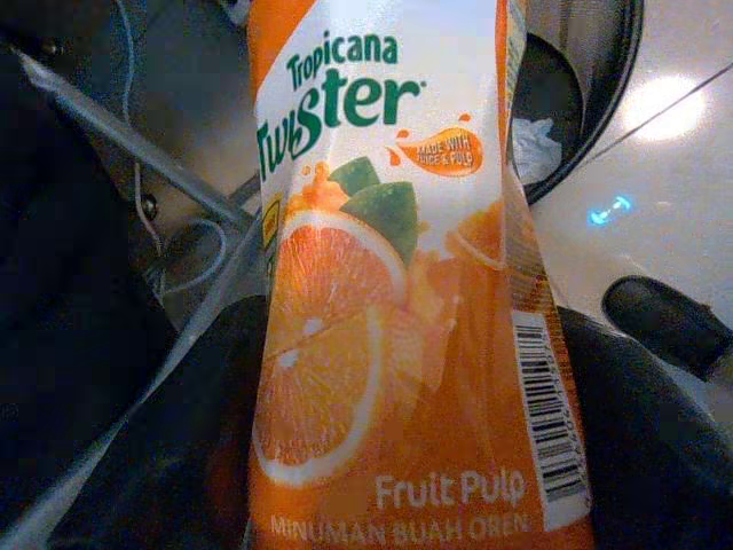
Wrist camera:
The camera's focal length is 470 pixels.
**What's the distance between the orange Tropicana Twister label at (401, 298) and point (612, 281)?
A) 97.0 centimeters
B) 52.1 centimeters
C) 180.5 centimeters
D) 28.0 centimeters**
B) 52.1 centimeters

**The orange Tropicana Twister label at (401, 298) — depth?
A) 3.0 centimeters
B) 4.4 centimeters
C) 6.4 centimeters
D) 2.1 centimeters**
C) 6.4 centimeters

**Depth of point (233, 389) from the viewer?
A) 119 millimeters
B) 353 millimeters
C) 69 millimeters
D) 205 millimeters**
C) 69 millimeters

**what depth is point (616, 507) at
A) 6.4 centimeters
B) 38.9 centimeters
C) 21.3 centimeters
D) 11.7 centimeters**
A) 6.4 centimeters

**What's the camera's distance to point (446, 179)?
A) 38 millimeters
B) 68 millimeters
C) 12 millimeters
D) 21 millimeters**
B) 68 millimeters

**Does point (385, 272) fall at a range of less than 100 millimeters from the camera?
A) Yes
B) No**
A) Yes

